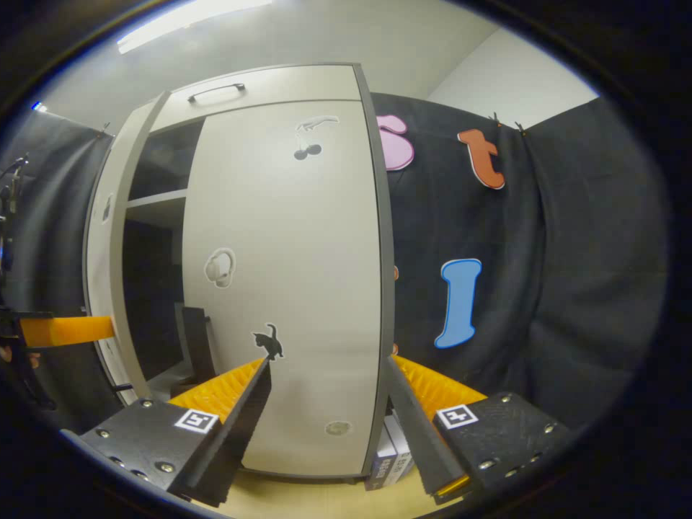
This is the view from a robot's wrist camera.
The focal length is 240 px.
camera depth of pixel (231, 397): 8 cm
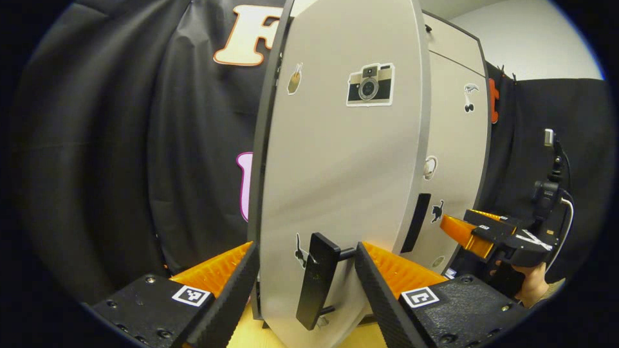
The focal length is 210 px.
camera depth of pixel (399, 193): 13 cm
